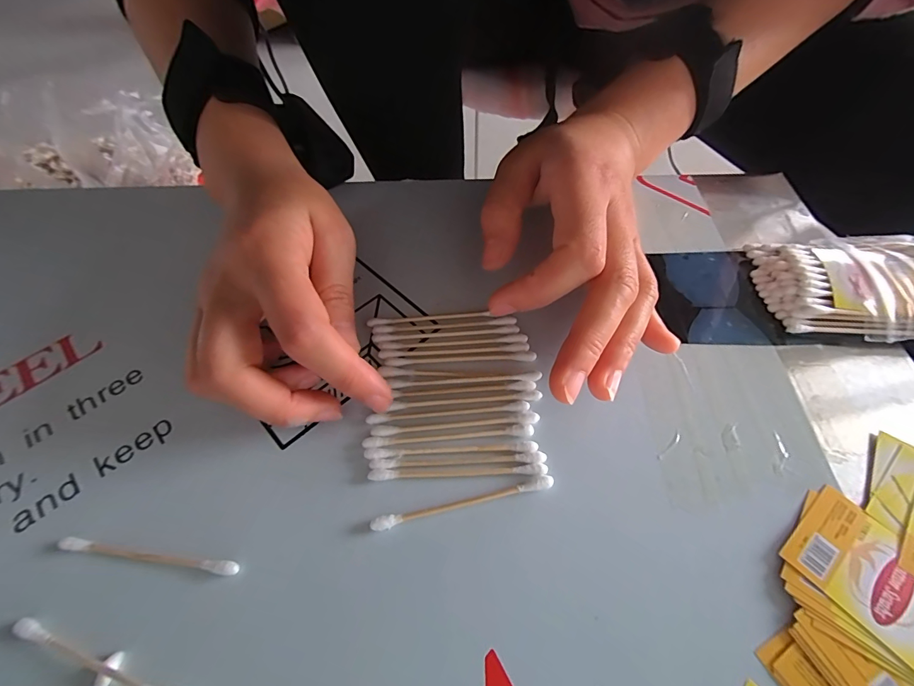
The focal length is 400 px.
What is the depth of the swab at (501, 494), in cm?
15.3
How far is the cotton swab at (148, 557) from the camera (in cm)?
14.6
